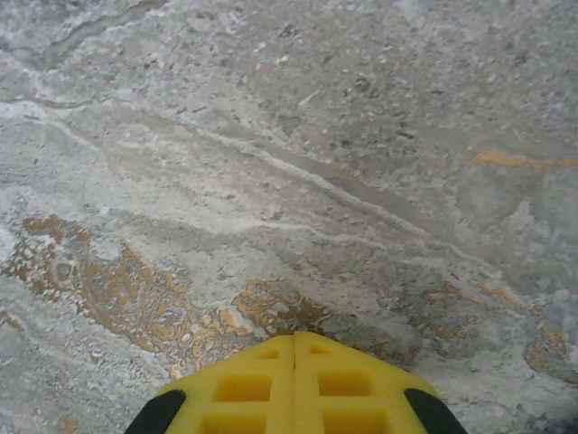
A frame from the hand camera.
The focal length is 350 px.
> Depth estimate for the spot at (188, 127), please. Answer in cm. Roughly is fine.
Approximately 9 centimeters.
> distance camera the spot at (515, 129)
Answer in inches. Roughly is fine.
The spot at (515, 129) sits about 3 inches away.
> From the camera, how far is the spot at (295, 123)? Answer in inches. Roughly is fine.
I'd estimate 3 inches.
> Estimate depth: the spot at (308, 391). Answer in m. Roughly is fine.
Approximately 0.06 meters.
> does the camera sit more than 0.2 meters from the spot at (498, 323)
no
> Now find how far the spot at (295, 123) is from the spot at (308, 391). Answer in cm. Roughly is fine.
I'd say 6 centimeters.
